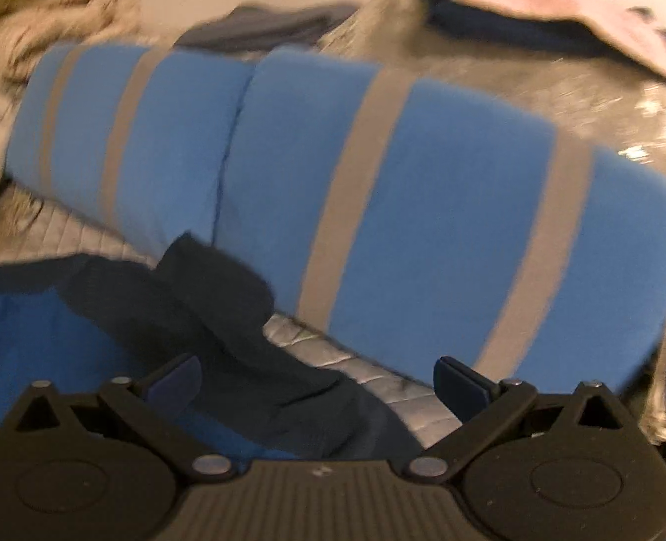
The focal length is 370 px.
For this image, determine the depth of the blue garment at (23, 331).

34.4cm.

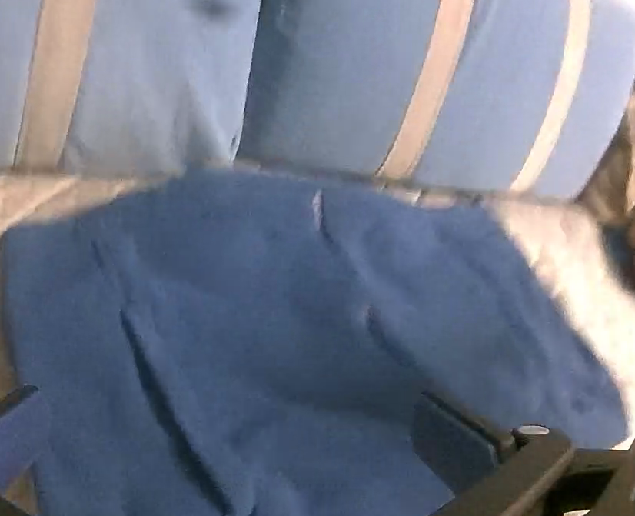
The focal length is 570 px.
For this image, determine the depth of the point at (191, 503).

30.8cm.

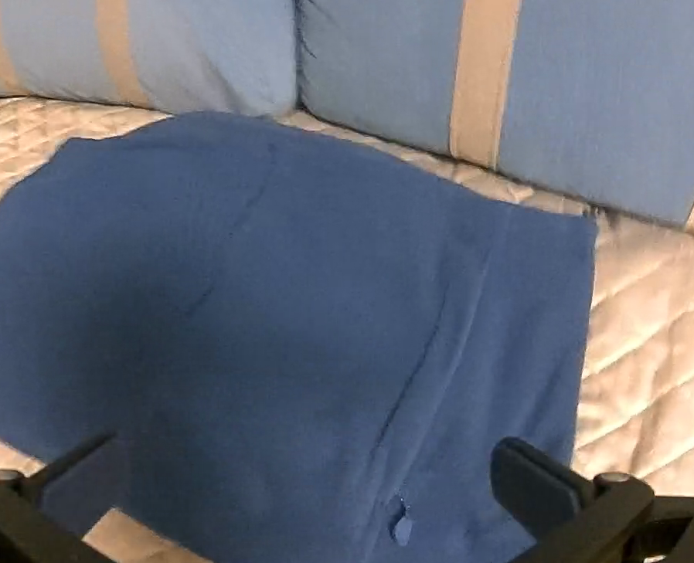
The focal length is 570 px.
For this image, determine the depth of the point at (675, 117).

40.0cm.

